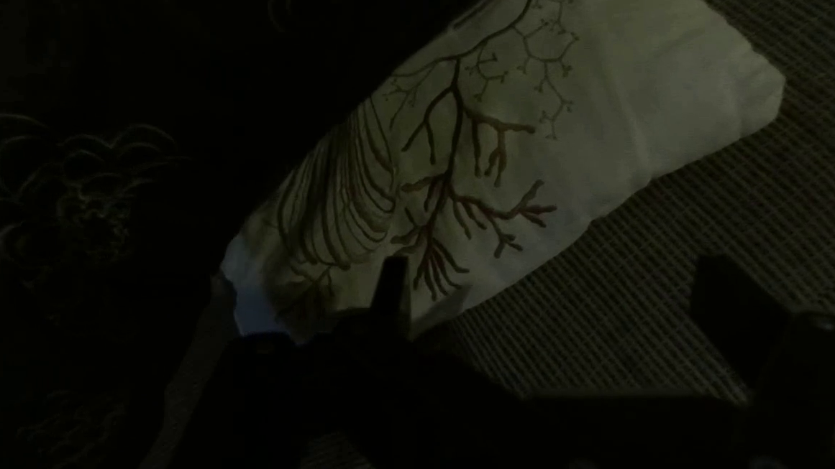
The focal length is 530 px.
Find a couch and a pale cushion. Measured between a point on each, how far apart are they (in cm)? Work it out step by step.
Couch: pixel (782, 189), depth ≈ 28.1 cm
Pale cushion: pixel (602, 95), depth ≈ 26.8 cm
Difference in the image plane ≈ 11.0 cm
Depth difference = 28.1 - 26.8 = 1.3 cm
Total distance = √(difference in the image plane² + depth difference²) = √(11.0² + 1.3²) = 11.1 cm
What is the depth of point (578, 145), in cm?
27.1
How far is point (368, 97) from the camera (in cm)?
32.3
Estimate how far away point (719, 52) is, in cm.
26.0
